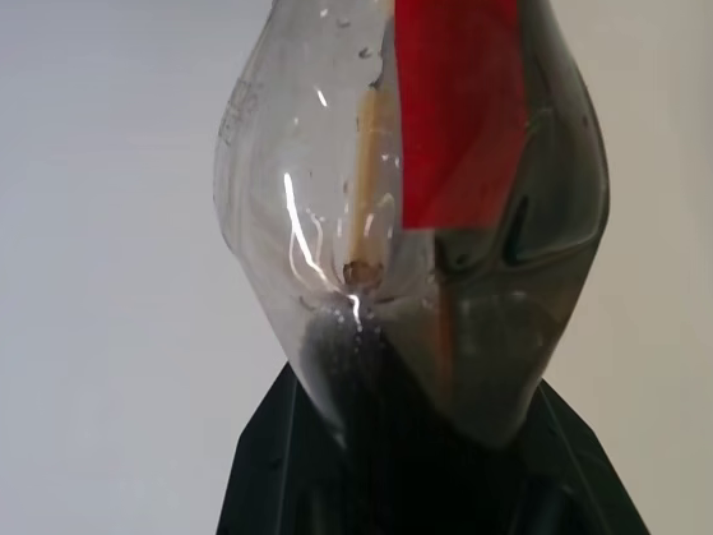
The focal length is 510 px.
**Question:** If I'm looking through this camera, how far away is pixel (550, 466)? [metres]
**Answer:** 0.066 metres

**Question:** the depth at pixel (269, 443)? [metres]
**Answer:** 0.066 metres

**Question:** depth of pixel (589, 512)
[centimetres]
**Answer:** 6.1 centimetres

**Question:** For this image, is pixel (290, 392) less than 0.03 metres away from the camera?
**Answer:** nope

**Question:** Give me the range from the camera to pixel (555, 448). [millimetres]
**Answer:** 68 millimetres

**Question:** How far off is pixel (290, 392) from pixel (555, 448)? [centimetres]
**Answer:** 3.8 centimetres

